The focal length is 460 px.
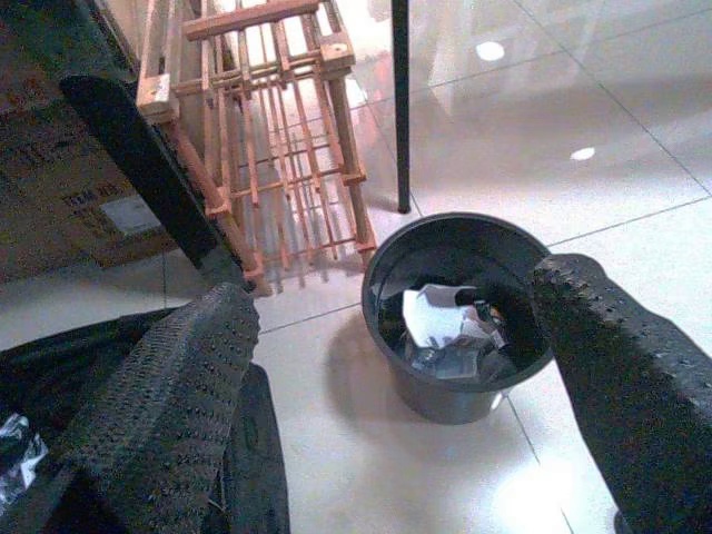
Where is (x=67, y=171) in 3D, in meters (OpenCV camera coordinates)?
(-0.442, -0.147, 0.688)

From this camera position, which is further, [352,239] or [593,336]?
[352,239]

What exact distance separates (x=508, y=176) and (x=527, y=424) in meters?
0.49

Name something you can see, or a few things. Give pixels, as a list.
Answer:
- bin (445,394)

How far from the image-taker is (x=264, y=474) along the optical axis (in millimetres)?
561

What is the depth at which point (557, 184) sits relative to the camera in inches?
35.17

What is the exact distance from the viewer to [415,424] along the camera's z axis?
68.7 cm

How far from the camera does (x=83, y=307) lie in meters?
0.85

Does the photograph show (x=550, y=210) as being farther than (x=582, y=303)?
Yes

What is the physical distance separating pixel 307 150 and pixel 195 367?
644 mm

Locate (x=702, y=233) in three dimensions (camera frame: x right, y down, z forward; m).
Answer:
(0.625, -0.063, 0.802)

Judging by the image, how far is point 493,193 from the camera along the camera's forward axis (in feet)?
2.95

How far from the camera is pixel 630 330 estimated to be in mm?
69

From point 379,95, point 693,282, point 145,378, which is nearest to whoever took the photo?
point 145,378

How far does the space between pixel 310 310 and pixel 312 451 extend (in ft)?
0.77

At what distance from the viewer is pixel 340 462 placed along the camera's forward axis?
2.197 feet

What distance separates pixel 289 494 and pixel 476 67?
102.2 centimetres

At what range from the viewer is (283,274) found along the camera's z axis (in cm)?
84.7
